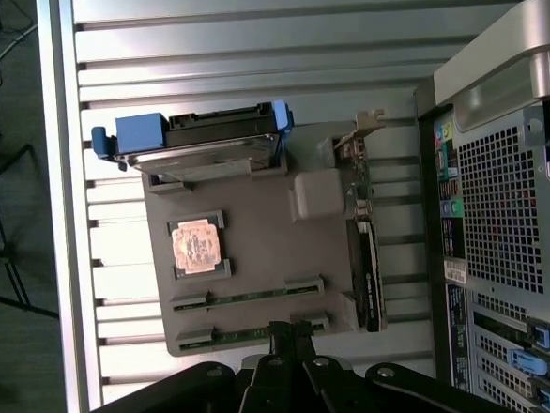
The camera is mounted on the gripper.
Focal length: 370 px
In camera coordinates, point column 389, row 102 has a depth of 38 cm.
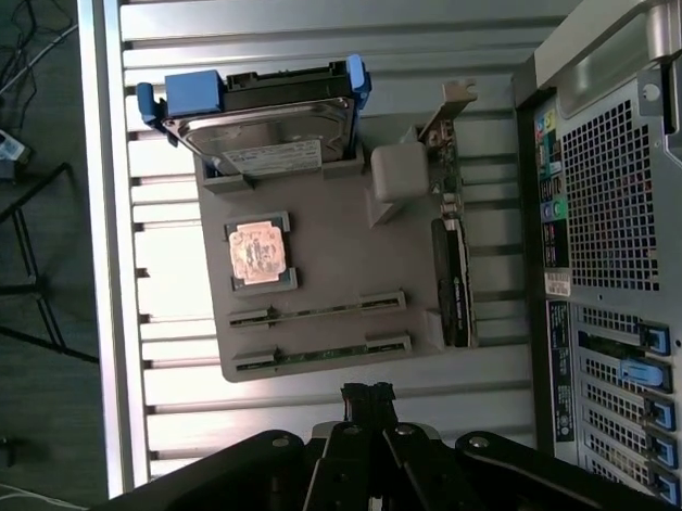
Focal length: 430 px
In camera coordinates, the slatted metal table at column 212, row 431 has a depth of 37 cm.
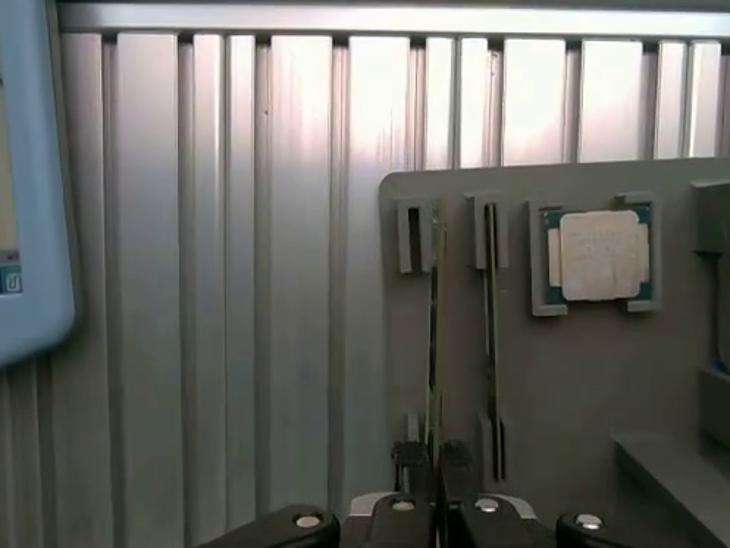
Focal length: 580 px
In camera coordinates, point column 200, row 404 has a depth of 31 cm.
